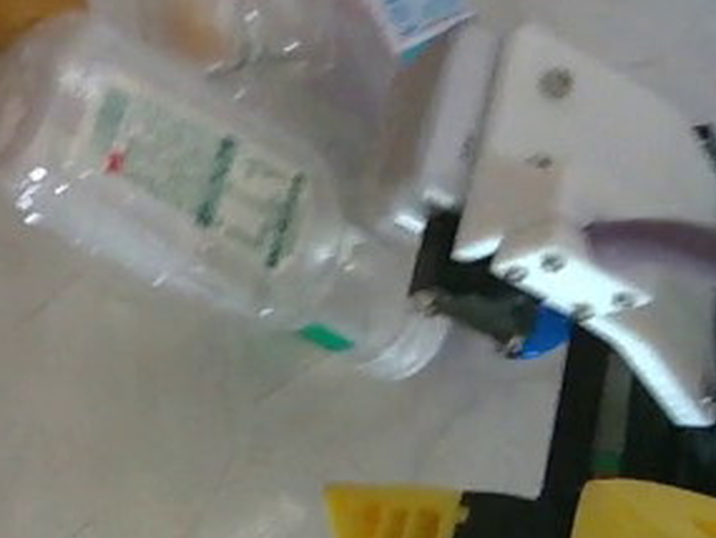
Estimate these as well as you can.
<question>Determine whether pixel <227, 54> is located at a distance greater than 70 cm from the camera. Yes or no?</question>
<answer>No.</answer>
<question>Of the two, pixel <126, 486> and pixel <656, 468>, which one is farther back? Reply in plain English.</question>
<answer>Pixel <126, 486> is more distant.</answer>
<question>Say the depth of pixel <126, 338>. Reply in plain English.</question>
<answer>Roughly 30.7 cm.</answer>
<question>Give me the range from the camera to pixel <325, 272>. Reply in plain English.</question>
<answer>Close to 29.9 cm.</answer>
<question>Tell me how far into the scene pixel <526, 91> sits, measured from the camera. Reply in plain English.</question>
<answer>Roughly 18.7 cm from the viewpoint.</answer>
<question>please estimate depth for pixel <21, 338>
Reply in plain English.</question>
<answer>The depth is 28.6 cm.</answer>
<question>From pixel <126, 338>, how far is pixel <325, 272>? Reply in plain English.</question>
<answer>6.6 cm or so.</answer>
